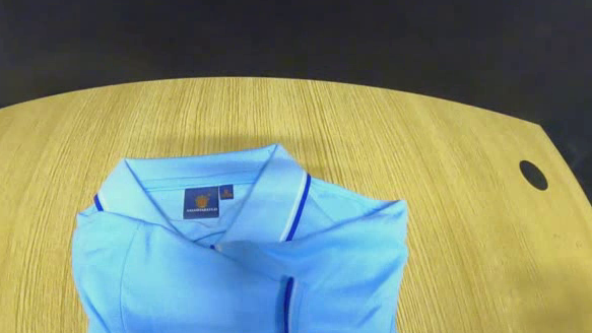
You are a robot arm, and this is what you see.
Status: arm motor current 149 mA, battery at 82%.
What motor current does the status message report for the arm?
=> The arm motor current is reported as 149 mA.
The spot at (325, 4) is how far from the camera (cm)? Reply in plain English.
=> The depth is 32.5 centimeters.
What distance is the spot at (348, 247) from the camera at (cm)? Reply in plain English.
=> The camera is 23.2 centimeters from the spot at (348, 247).
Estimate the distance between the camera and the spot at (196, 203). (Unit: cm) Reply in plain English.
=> Estimated at 25.3 centimeters.
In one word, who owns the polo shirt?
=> Unknown
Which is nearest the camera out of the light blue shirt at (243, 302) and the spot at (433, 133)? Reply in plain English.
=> Looks like the light blue shirt at (243, 302).
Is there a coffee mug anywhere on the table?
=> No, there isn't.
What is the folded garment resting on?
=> A wooden table
